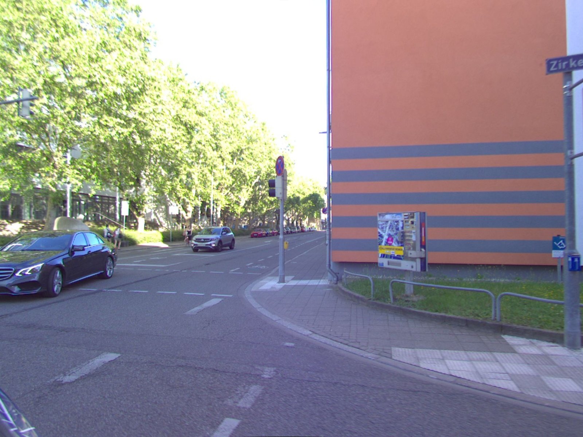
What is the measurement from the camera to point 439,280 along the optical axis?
8.66m

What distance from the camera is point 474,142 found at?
8.71 m

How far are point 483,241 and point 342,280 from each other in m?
3.43

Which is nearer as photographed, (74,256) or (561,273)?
(561,273)

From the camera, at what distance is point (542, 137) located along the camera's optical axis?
849cm

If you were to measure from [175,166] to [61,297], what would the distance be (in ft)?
119

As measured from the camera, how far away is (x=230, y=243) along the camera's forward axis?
954 inches

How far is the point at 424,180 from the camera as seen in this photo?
8849 mm

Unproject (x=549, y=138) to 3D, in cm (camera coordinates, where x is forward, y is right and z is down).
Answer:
(844, 593, -179)

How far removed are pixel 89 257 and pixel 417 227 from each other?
8.32m

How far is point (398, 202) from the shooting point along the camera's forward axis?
895 cm

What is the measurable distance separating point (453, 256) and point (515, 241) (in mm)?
1440

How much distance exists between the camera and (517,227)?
27.9 feet

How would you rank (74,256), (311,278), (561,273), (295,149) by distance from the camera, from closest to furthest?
1. (561,273)
2. (74,256)
3. (311,278)
4. (295,149)

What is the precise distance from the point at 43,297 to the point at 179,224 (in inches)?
1913

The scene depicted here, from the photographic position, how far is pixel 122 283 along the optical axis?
33.8 feet

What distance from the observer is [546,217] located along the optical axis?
27.6 ft

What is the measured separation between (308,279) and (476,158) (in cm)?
558

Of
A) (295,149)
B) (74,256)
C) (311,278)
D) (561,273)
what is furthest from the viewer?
(295,149)

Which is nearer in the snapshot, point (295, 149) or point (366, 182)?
point (366, 182)

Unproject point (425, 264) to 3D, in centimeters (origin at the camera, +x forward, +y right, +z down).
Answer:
(624, 228, 77)

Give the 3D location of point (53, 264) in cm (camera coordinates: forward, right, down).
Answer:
(823, -544, 103)

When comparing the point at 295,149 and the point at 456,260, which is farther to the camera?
the point at 295,149
